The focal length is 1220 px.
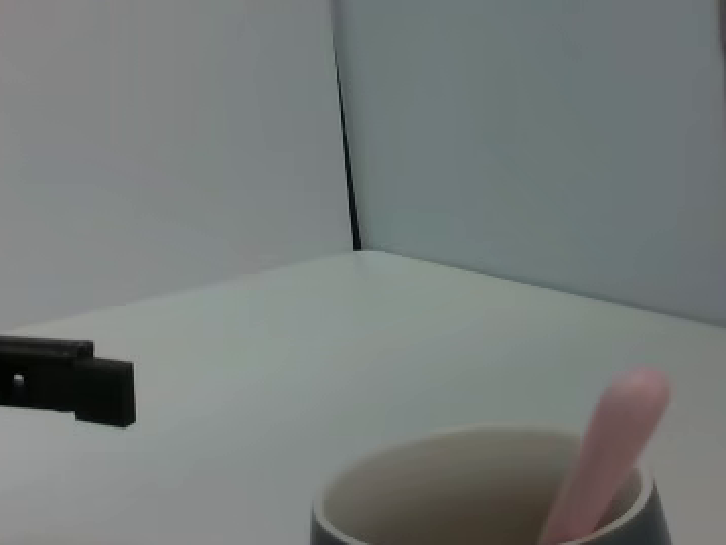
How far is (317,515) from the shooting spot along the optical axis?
286 mm

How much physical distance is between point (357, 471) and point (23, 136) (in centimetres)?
63.3

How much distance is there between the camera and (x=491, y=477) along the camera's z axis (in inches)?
12.53

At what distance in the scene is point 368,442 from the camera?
58.1cm

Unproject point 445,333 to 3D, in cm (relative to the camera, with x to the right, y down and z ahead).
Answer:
(5.1, 3.7, 75.5)

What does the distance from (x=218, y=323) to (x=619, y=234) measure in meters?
0.278

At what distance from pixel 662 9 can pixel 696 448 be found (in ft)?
0.900

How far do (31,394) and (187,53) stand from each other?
1.884 feet

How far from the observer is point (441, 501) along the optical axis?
0.318 m

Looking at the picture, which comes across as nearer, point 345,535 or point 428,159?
point 345,535

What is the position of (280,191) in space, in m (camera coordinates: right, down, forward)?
(-0.067, -0.066, 1.000)

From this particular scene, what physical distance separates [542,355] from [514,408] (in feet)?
0.293

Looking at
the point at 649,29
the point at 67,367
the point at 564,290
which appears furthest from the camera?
the point at 564,290

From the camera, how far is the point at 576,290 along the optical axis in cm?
80.6

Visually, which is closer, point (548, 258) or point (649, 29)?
point (649, 29)

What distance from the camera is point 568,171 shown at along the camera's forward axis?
2.585ft

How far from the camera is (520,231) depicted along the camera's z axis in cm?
84.6

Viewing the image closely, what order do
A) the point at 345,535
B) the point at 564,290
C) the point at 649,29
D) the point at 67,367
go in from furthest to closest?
the point at 564,290
the point at 649,29
the point at 67,367
the point at 345,535

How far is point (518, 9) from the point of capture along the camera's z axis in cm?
79.6

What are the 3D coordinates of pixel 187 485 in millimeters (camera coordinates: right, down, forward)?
(-78, 95, 552)

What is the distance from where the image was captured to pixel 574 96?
76.6cm

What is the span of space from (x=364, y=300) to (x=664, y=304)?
0.712 ft
